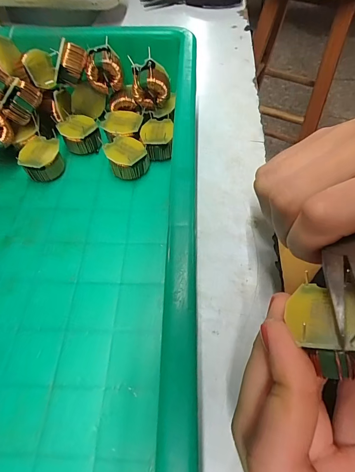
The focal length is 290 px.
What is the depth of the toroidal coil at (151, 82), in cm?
21.9
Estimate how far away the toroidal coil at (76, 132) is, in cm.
23.1
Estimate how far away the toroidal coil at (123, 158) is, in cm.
21.6
